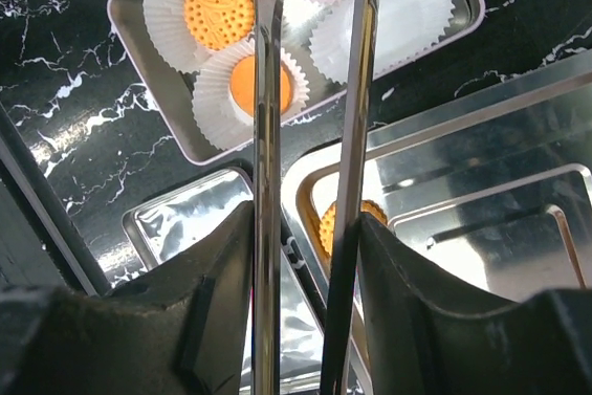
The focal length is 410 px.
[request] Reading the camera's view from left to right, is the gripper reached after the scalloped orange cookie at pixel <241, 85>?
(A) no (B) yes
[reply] B
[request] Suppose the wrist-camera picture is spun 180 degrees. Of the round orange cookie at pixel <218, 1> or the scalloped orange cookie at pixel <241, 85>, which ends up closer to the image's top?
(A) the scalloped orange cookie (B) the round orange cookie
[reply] A
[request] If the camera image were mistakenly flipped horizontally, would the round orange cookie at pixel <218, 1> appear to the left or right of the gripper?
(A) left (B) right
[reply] B
